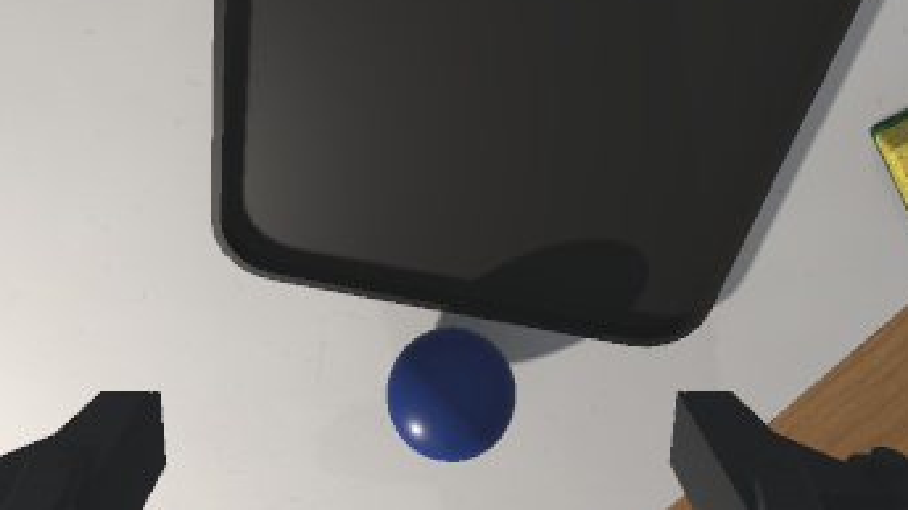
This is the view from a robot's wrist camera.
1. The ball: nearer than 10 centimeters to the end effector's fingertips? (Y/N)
N.
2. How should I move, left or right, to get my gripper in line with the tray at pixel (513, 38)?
I'm going with right.
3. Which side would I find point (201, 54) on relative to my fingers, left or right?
Hmm, left.
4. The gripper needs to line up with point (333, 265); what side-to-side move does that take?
4.8 centimeters to the left or so.
